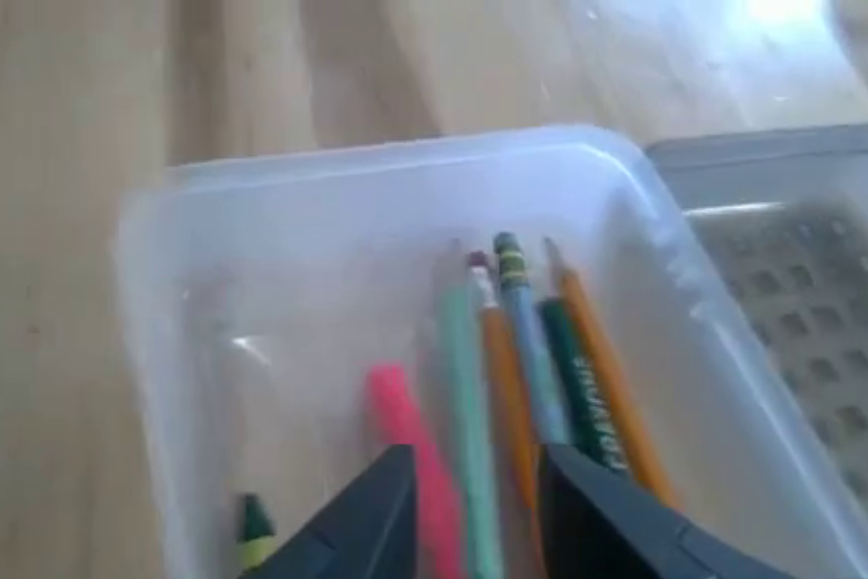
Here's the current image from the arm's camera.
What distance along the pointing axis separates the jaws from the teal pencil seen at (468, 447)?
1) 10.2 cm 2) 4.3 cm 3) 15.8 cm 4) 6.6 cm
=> 2
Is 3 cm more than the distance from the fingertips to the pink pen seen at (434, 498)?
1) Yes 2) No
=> 2
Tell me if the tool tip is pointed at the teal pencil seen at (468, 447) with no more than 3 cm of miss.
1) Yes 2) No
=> 1
